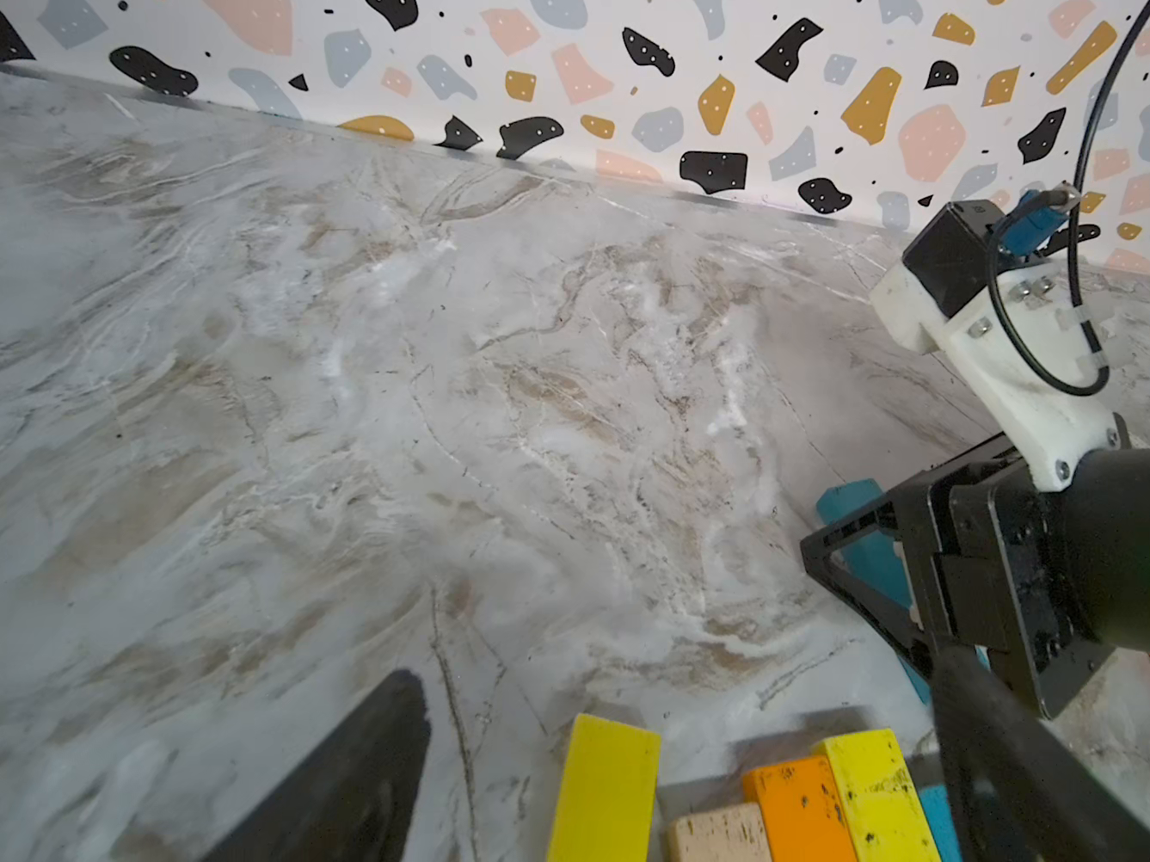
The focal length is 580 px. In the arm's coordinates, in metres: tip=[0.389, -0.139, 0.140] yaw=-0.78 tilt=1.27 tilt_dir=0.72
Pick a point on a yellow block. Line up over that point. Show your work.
Yellow block: at (607, 791)
Going straight down, the gripper lands at: (570, 828)
Gap right in the image: about 0.011 m
Gap up in the image: about 0.009 m
Image right, in the arm's axes = (cos(yaw), sin(yaw)) = (cos(-0.78), sin(-0.78)) = (0.711, -0.703)
Image up, in the arm's axes = (-sin(yaw), cos(yaw)) = (0.703, 0.711)
Move = gap right * image right + gap up * image up = 0.011 * (0.711, -0.703) + 0.009 * (0.703, 0.711) = (0.014, -0.001) m
New position = tip + move = (0.389, -0.139) + (0.014, -0.001) = (0.403, -0.140) m
Distance to move = sqrt(0.014^2 + (-0.001)^2) = 0.014 m
Lined up before the move (within 0.02 m)? 0.014 < 0.02, so yes
